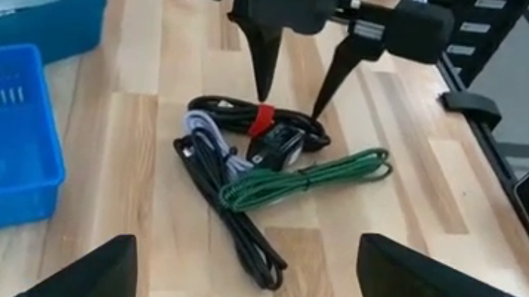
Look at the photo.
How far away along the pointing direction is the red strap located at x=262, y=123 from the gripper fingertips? 32 cm.
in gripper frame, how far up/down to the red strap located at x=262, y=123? Down by 5 cm.
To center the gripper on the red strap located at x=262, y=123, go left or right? Right.
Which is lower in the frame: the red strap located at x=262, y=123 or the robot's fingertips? The robot's fingertips.
